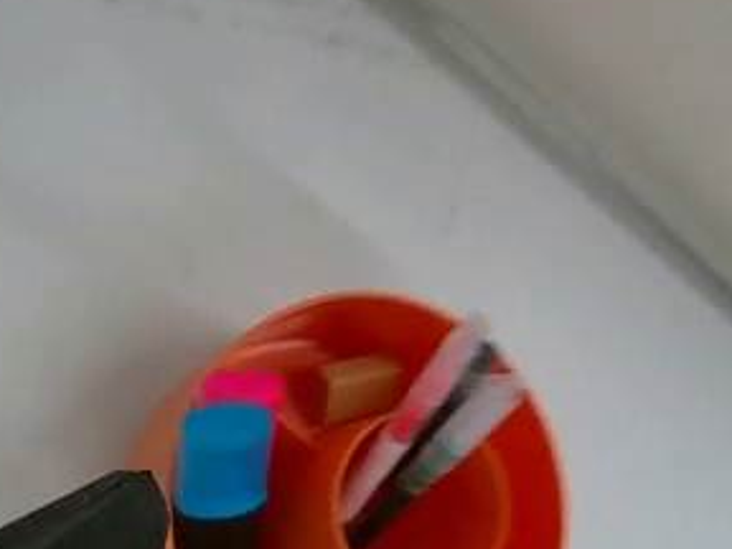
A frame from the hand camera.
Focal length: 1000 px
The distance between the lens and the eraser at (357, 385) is 15 inches.
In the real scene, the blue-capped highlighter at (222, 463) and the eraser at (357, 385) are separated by 4 inches, point to point.
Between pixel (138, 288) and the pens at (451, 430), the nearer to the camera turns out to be the pens at (451, 430).
